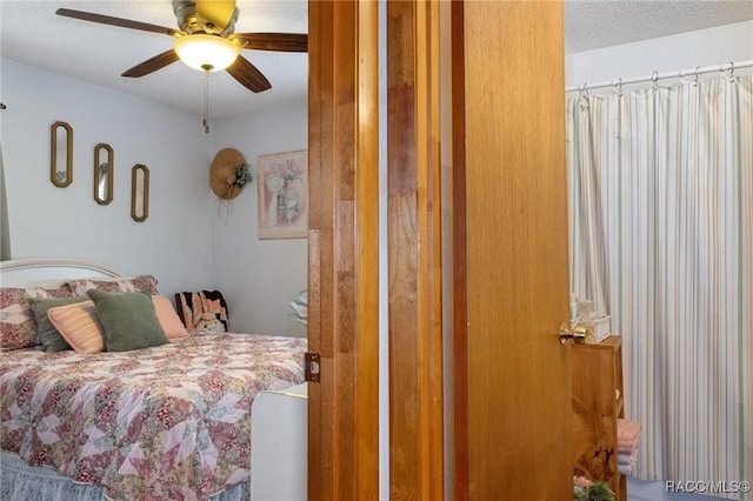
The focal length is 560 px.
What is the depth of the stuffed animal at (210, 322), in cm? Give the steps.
Edges: (194, 326), (226, 326)
Real span ≈ 23.8 cm
Apparent span = 226 - 194 = 32 px
Depth = focal length * real span / apparent span = 560 * 23.8 / 32 = 416.5 cm
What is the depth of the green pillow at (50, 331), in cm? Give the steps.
Edges: (28, 300), (88, 300)
Real span ≈ 31.0 cm
Apparent span = 88 - 28 = 60 px
Depth = focal length * real span / apparent span = 560 * 31.0 / 60 = 289.3 cm
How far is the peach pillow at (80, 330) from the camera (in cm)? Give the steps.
Edges: (70, 303), (85, 353)
Real span ≈ 26.8 cm
Apparent span = sqrt((85 - 70)^2 + (353 - 303)^2) = 52 px
Depth = focal length * real span / apparent span = 560 * 26.8 / 52 = 288.6 cm
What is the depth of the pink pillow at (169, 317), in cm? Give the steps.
Edges: (155, 295), (179, 339)
Real span ≈ 30.4 cm
Apparent span = sqrt((179 - 155)^2 + (339 - 295)^2) = 50 px
Depth = focal length * real span / apparent span = 560 * 30.4 / 50 = 340.5 cm
